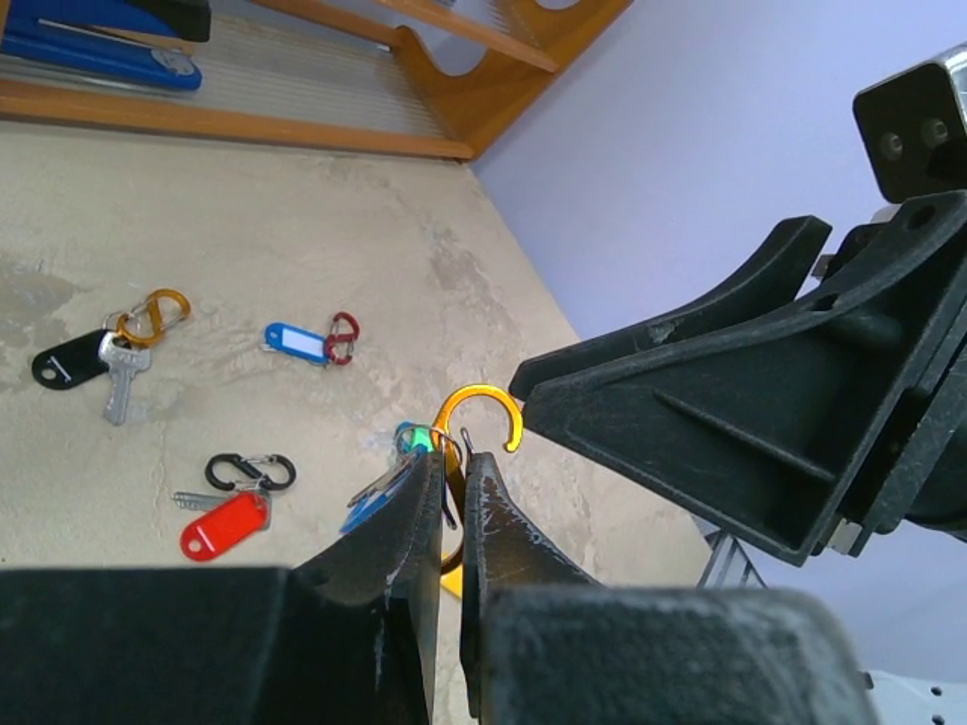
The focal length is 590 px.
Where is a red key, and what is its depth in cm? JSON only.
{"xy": [227, 530], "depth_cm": 30.9}
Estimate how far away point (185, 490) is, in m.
0.308
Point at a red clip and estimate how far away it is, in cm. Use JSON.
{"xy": [345, 336], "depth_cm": 43.1}
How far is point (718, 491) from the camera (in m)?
0.163
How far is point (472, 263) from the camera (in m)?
0.616
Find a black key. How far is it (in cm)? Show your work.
Position in the image: (64, 364)
Edges: (65, 341), (82, 382)
Span in the image = √((82 − 65)² + (382 − 341)²) = 44 px
Physical span ≈ 2.3 cm
Depth = focal length × physical span ÷ span in the image = 590 × 2.3 ÷ 44 = 30.8 cm
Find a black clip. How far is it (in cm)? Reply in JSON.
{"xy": [250, 472], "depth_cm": 33.1}
